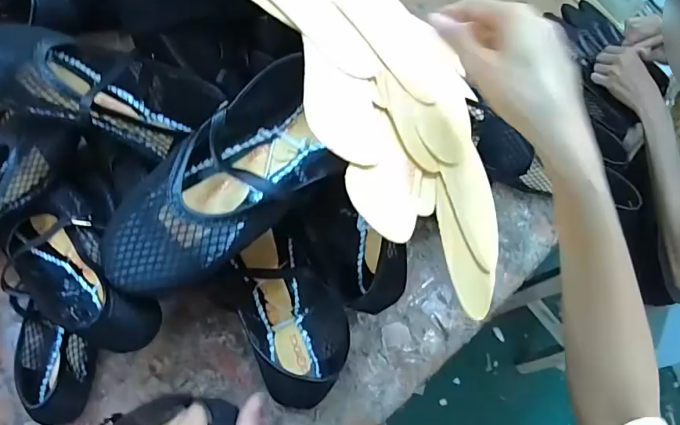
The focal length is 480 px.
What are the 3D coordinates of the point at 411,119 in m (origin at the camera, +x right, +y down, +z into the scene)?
(0.053, -0.068, 0.344)

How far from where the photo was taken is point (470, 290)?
0.315 m

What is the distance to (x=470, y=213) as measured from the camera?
13.69 inches

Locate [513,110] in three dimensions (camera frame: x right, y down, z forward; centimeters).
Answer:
(10.2, -6.2, 26.5)

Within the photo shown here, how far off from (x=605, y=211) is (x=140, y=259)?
30.3 cm

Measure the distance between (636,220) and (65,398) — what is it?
876mm

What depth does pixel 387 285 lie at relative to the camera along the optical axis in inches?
15.63

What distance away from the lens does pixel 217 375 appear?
1.302ft

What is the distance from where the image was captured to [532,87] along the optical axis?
0.252 m

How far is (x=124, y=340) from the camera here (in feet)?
1.041

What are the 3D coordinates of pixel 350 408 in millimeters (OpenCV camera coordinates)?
(13, 174, 409)

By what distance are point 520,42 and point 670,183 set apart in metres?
0.507

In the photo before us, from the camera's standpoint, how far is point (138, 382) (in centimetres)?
38.4

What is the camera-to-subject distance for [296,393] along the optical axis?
371 millimetres

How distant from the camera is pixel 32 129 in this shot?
36.8cm
